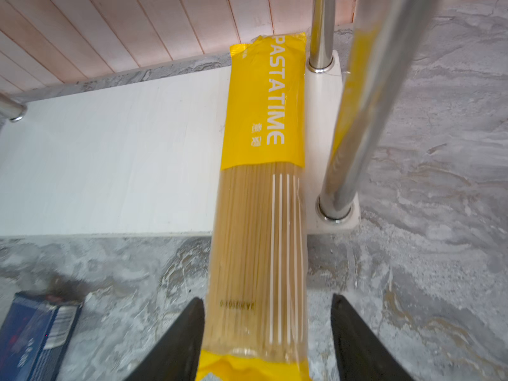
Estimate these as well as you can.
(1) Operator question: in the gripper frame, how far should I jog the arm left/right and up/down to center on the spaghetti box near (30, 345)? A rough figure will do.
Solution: 10 in to the left and 6 in down
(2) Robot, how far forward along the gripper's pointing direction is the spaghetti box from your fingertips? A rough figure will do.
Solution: 3 in
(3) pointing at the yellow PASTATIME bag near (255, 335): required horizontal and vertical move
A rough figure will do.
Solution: 0 in to the left and 2 in down
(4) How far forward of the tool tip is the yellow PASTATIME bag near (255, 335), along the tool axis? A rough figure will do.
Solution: 1 in
